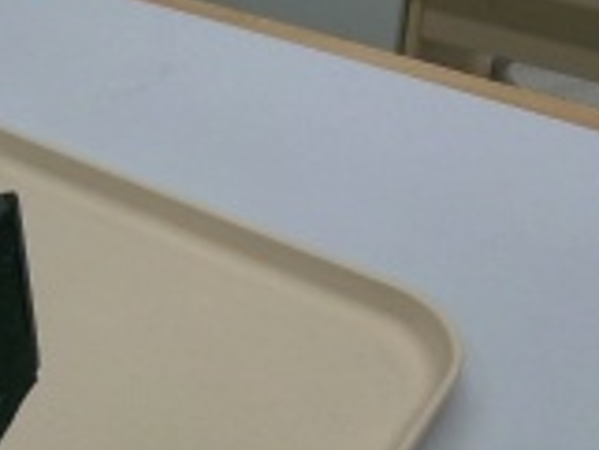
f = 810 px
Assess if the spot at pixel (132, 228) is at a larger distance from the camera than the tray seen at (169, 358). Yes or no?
yes
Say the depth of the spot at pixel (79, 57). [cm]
45.5 centimetres
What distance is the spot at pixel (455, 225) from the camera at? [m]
0.326 metres
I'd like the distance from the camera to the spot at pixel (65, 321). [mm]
251 millimetres
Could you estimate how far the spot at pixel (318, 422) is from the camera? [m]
0.222 metres
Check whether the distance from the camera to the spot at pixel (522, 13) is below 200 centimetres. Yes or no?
yes
